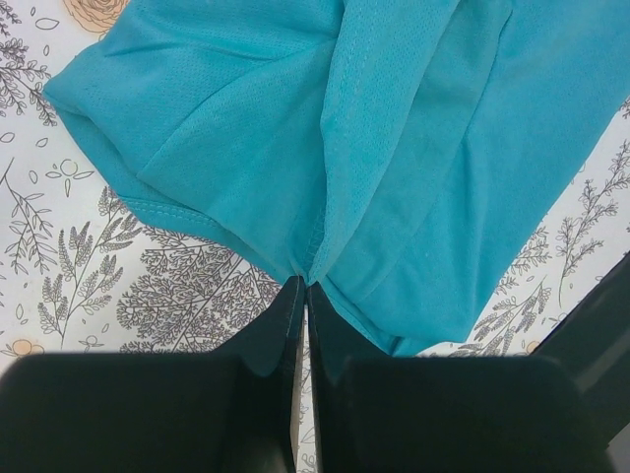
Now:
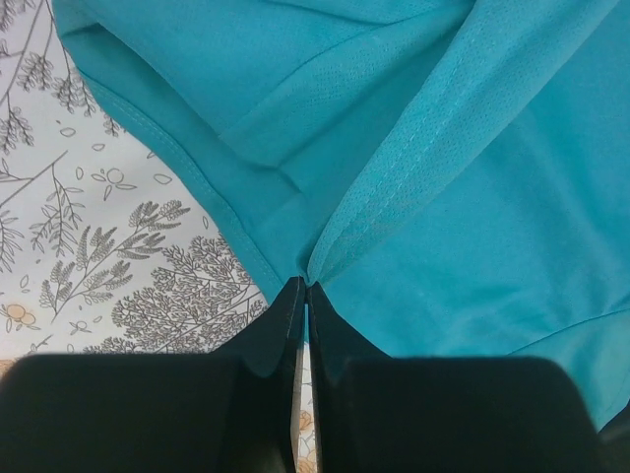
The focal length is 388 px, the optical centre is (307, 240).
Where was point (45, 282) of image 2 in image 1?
[40, 305]
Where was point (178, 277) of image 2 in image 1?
[169, 254]
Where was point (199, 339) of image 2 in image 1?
[214, 315]
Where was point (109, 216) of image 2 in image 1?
[78, 211]
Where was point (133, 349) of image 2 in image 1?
[152, 349]
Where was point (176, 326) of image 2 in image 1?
[186, 309]
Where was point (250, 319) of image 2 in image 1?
[256, 276]
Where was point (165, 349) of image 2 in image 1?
[184, 338]
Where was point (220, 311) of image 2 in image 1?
[223, 277]
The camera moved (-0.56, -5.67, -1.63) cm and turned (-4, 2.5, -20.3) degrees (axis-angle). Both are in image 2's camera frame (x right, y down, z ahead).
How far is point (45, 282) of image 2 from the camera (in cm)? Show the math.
Same point in image 1: (40, 305)
Lens distortion: small
Corrected for the turn = (40, 305) rotated by (4, -2.5, 20.3) degrees = (13, 177)
Parallax in y = 177 - 282 = -105 px
Pixels from centre = 177 - 240 = -63 px
Depth = (focal length * move down - pixels from centre * move ahead) / parallax = (388 * (-5.67) - (-63) * (-1.63)) / (-105) = (-2199.96 - 102.69) / (-105) = -2302.65 / (-105) = 21.9 cm
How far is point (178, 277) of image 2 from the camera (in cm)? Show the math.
Same point in image 1: (169, 254)
Lens distortion: small
Corrected for the turn = (169, 254) rotated by (4, -2.5, 20.3) degrees = (158, 175)
Parallax in y = 175 - 277 = -102 px
Pixels from centre = 175 - 240 = -65 px
Depth = (focal length * move down - pixels from centre * move ahead) / parallax = (388 * (-5.67) - (-65) * (-1.63)) / (-102) = (-2199.96 - 105.95) / (-102) = -2305.91 / (-102) = 22.6 cm
